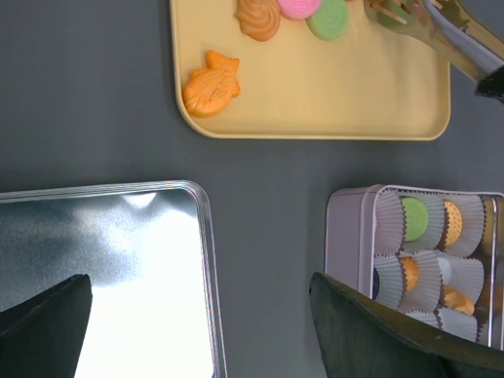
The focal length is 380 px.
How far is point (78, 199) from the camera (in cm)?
27.7
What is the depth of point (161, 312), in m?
0.30
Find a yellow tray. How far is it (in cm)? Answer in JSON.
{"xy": [372, 83], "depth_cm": 37.6}
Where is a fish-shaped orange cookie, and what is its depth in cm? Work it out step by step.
Pixel: (213, 87)
Opposite edges: (190, 79), (238, 94)
Span in pixels = √((238 - 190)² + (94 - 79)²) = 50 px
Actual span ≈ 4.1 cm
Depth = focal length × actual span / span in pixels = 380 × 4.1 / 50 = 31.2 cm
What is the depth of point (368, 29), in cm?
37.1
